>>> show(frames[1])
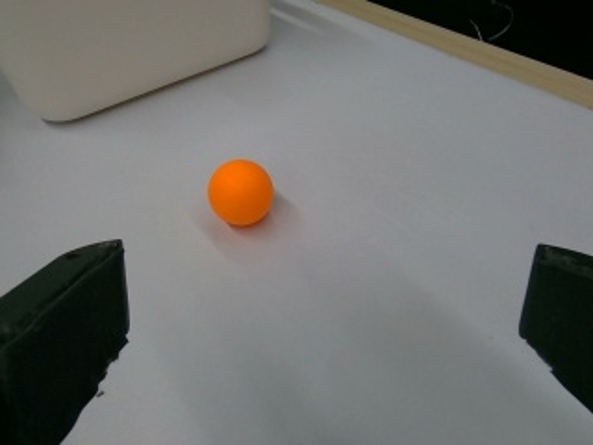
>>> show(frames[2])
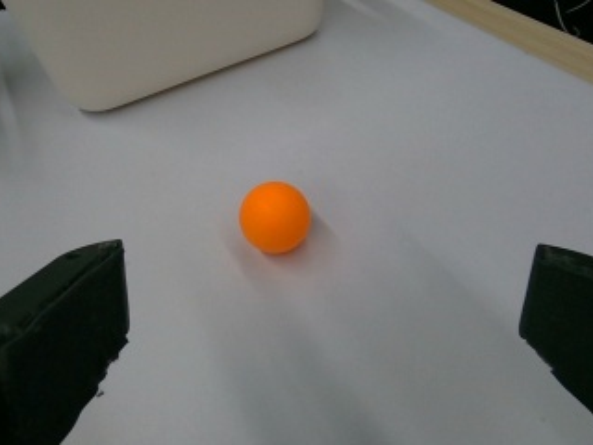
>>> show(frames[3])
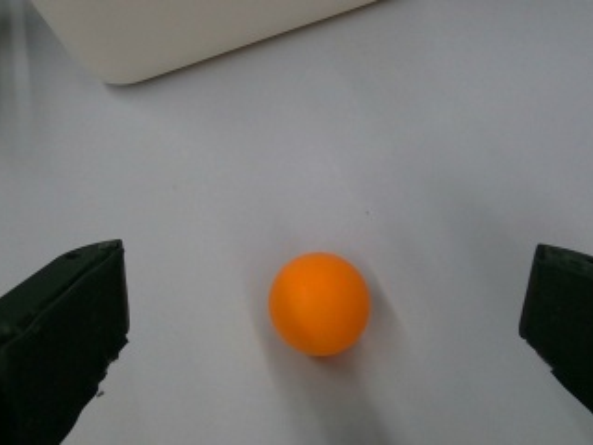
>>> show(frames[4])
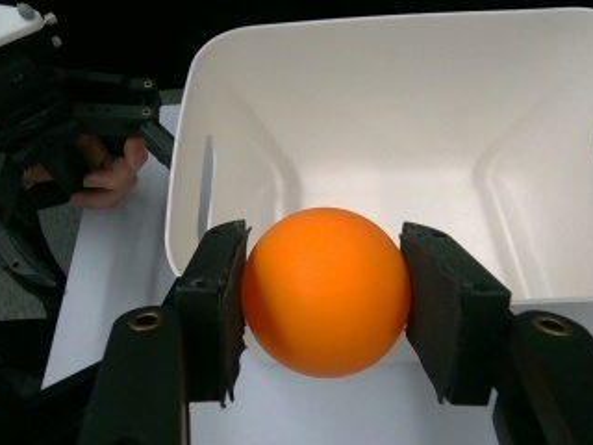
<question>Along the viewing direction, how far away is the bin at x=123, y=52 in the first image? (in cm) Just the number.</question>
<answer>32.2</answer>
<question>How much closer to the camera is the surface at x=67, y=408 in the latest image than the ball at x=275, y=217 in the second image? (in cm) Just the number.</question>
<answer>15.1</answer>
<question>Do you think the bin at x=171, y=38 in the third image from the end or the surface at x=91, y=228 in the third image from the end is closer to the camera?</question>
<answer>surface at x=91, y=228 in the third image from the end</answer>
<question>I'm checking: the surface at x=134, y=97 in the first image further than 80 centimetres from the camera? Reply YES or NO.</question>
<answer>NO</answer>
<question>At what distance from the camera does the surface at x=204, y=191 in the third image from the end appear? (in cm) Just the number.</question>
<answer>27.0</answer>
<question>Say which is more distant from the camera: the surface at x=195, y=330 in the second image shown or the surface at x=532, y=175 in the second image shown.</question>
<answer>surface at x=532, y=175 in the second image shown</answer>
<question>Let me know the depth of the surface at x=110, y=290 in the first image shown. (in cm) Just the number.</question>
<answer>6.9</answer>
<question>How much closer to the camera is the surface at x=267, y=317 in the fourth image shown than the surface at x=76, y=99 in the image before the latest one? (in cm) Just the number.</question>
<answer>18.3</answer>
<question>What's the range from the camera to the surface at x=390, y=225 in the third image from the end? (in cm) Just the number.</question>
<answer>24.1</answer>
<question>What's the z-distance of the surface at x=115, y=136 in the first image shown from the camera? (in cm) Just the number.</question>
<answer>32.9</answer>
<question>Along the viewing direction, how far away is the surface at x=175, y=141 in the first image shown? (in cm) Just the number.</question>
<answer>31.8</answer>
